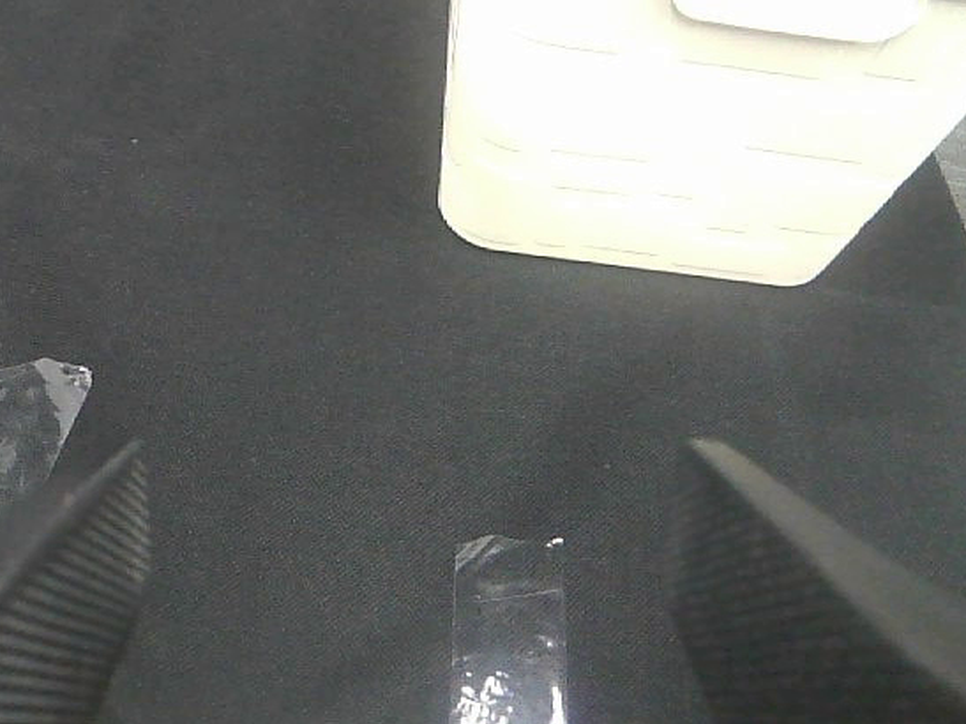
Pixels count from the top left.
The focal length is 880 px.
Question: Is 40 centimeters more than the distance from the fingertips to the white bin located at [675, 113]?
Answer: yes

